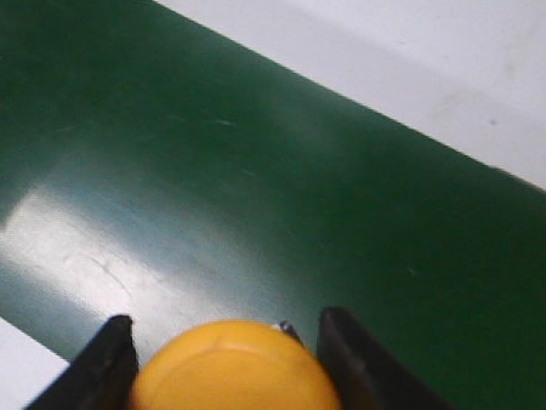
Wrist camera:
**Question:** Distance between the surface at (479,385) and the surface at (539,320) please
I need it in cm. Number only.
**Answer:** 3.2

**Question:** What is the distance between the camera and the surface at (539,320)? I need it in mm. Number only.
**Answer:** 224

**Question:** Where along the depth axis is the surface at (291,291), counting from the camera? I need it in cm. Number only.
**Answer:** 22.6

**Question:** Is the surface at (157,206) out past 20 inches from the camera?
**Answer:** No.

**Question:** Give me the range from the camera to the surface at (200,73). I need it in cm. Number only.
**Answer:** 25.2

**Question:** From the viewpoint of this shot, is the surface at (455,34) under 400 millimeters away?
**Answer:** Yes.

